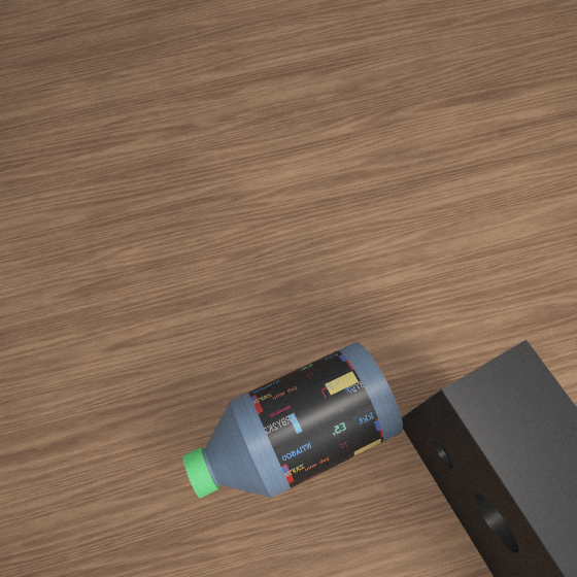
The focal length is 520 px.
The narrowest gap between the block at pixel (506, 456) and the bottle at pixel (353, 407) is 1.0 cm.
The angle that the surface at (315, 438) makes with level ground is 26°.
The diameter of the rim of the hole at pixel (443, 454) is 1.9 cm.
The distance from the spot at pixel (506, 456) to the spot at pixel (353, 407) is 9.7 cm.
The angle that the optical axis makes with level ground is 69°.
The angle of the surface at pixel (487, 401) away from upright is 90°.
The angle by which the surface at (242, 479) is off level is 56°.
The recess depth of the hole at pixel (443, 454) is 0.4 cm.
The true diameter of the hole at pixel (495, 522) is 3.5 cm.
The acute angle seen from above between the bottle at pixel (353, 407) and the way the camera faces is 67°.
